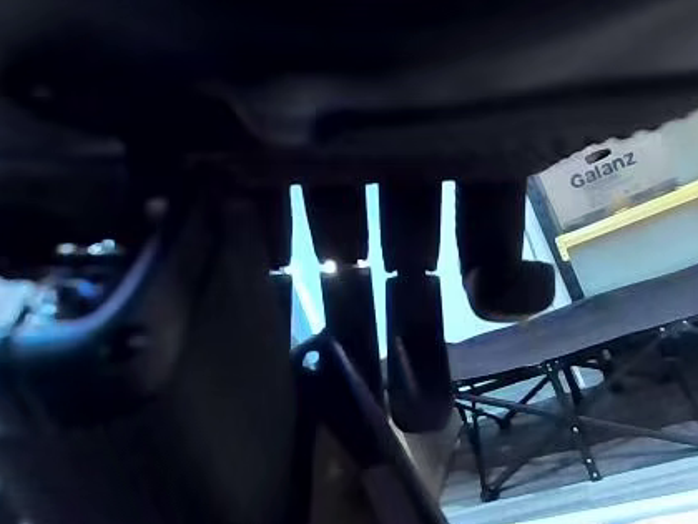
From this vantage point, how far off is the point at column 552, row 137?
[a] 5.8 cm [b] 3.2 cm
a

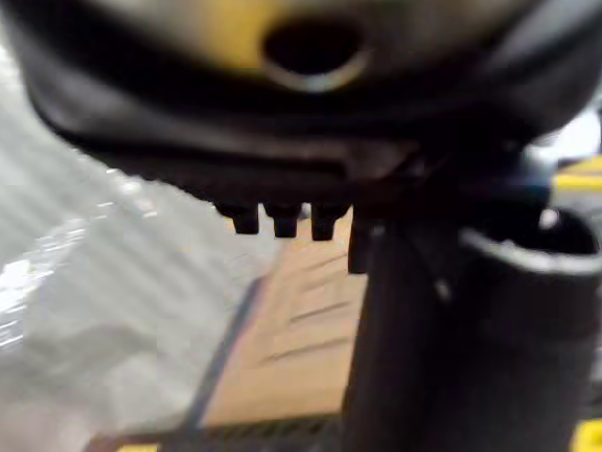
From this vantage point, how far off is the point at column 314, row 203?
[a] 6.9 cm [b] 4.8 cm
a

